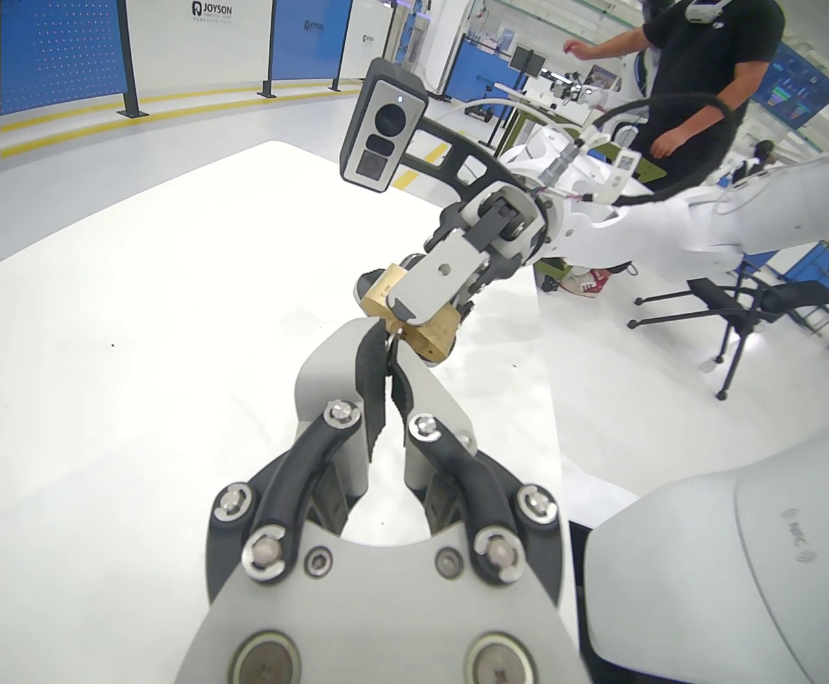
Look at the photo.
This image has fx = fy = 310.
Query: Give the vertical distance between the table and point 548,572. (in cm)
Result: 18.5
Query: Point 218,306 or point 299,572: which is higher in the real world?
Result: point 299,572
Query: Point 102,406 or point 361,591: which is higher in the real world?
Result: point 361,591
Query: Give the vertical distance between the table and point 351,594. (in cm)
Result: 18.0
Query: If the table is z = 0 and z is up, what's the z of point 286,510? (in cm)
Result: 17.3
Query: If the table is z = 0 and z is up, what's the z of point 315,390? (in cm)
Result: 16.5
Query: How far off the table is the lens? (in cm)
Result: 24.8
